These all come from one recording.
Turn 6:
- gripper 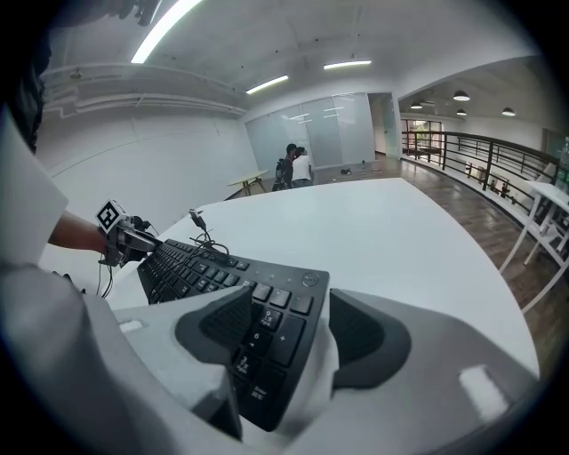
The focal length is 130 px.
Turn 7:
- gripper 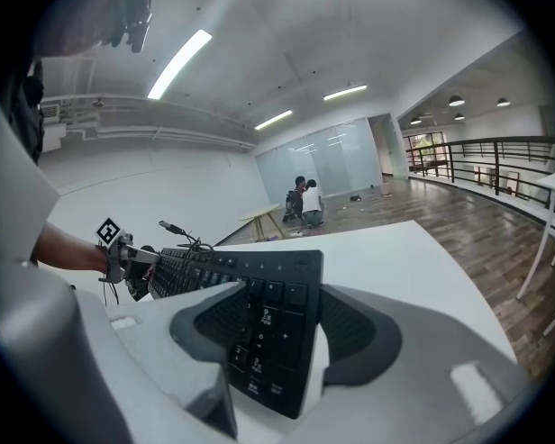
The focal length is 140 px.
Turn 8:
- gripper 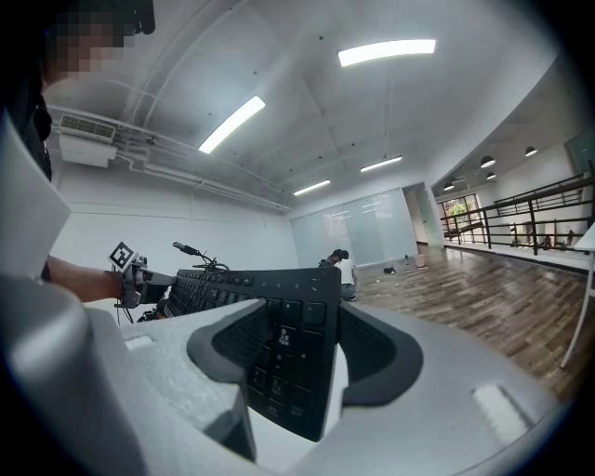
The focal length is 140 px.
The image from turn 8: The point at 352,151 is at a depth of 347 centimetres.
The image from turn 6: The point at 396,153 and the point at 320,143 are 253 centimetres apart.
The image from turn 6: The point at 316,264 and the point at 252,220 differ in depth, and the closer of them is the point at 316,264.
